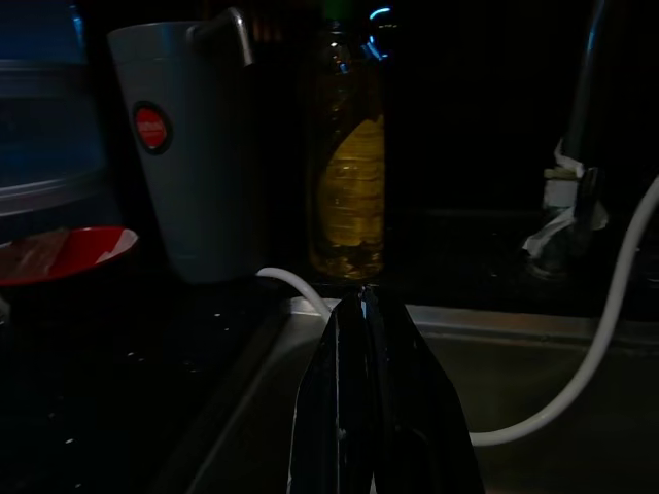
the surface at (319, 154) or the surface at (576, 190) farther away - The surface at (319, 154).
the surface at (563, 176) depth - 37.9 cm.
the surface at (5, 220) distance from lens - 39.1 cm.
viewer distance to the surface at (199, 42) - 35.3 cm.
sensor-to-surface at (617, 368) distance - 36.1 cm.
